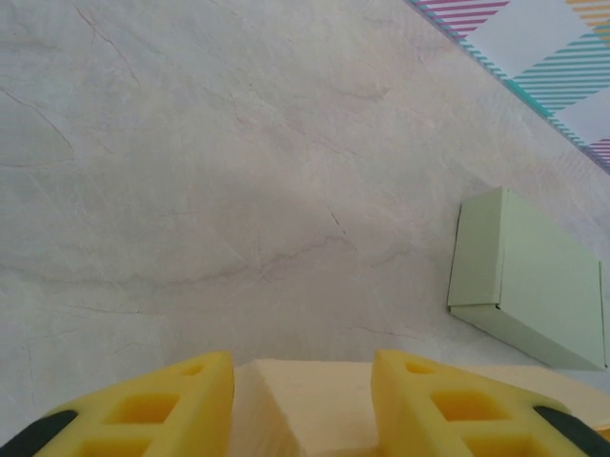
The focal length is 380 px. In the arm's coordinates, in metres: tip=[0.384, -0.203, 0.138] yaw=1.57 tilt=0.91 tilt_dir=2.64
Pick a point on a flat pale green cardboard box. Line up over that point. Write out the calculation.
Flat pale green cardboard box: pixel (524, 276)
Where the gripper would land: (178, 359)
Error right in the picture: about 0.241 m
Error up in the picture: about 0.055 m
Picture right, in the arm's axes = (cos(yaw), sin(yaw)) = (cos(1.57), sin(1.57)) = (0.001, 1.000)
Picture up, in the arm's axes = (-sin(yaw), cos(yaw)) = (-1.000, 0.001)
Move = error right * picture right + error up * picture up = 0.241 * (0.001, 1.000) + 0.055 * (-1.000, 0.001) = (-0.055, 0.241) m
Goal = tip + move = (0.384, -0.203) + (-0.055, 0.241) = (0.329, 0.038) m
Distance to move = sqrt((-0.055)^2 + 0.241^2) = 0.247 m
Lined up already (within 0.02 m)? 0.247 >= 0.02, so no
